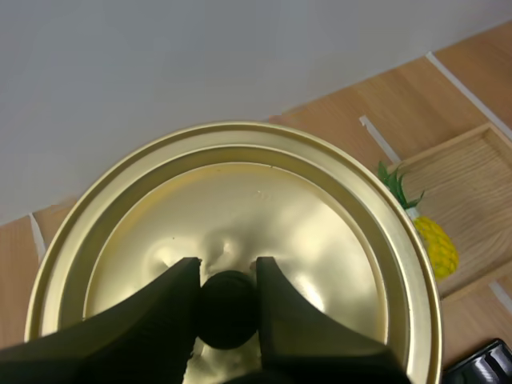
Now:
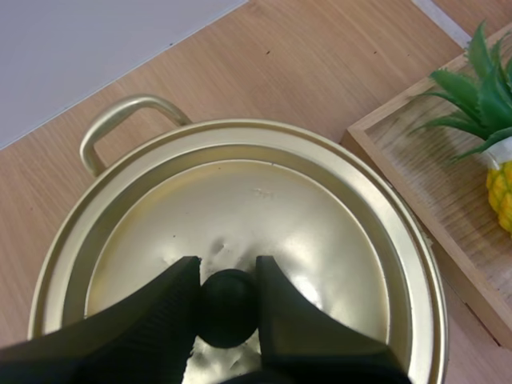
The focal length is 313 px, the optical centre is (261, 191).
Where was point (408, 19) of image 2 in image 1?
[364, 141]
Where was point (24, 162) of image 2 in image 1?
hidden
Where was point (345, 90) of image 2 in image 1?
hidden
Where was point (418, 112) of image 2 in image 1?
hidden
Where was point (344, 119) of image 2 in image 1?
hidden
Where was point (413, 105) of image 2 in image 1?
hidden
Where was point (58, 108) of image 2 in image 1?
hidden
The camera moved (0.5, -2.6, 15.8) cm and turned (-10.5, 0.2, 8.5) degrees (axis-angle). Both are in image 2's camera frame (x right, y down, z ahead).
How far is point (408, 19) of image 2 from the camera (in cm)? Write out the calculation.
Match in image 1: (364, 141)
Lens distortion: small
With the camera's turn undone = (364, 141) rotated by (10.5, -0.2, -8.5) degrees = (355, 64)
Disparity in x = 355 - 408 = -53 px
Pixels from centre = 355 - 261 = 94 px
Depth = (focal length * move right - pixels from centre * move ahead) / disparity = (313 * 0.5 - 94 * 15.8) / (-53) = (156.5 - 1485.2) / (-53) = -1328.7 / (-53) = 25.1 cm
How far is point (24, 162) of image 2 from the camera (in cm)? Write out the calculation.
Match in image 1: hidden, so can't triangulate
Depth ~ 24.1 cm
